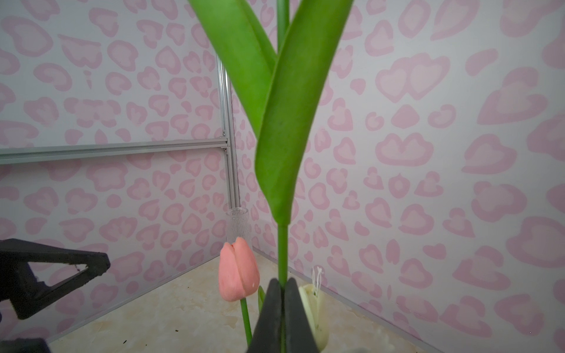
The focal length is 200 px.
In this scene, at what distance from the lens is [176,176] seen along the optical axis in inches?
26.75

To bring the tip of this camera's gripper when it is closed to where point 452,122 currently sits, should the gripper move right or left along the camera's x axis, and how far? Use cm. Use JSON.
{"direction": "right", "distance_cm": 30.1}

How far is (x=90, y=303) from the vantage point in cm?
55.1

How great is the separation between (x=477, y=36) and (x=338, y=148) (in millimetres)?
285

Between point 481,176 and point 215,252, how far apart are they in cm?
82.9

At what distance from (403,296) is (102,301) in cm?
80.2

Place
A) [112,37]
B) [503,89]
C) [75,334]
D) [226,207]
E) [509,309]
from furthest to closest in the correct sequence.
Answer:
[226,207], [112,37], [75,334], [509,309], [503,89]

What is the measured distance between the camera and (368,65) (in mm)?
425

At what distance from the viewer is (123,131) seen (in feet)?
1.854

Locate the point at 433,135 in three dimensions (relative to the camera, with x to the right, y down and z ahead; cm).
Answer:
(28.2, -7.3, 36.6)

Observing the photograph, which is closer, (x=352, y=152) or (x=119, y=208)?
(x=352, y=152)

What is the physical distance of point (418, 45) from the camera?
0.363 meters

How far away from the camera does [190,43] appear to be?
2.180 ft

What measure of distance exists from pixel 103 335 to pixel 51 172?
379 mm

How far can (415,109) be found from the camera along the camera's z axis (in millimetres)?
380

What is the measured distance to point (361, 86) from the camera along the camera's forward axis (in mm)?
441

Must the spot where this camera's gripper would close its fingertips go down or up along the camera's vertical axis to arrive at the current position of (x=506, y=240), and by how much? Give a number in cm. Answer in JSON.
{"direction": "down", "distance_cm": 4.5}

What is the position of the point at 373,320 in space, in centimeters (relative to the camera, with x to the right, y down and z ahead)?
(21.4, 31.0, 45.8)

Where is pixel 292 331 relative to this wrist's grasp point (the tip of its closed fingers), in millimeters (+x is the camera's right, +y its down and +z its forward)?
(5, -4, -31)

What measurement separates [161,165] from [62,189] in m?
0.228

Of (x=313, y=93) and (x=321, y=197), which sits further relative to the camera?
(x=321, y=197)

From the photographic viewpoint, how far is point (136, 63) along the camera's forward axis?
1.869 feet

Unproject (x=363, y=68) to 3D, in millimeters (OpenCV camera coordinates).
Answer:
(181, -225, 434)

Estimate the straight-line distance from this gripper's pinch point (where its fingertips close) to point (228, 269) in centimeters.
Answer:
8.0

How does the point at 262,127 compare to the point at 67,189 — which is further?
the point at 67,189

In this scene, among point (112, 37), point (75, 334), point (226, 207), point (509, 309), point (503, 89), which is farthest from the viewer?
point (226, 207)

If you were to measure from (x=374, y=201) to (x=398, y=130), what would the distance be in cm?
15.3
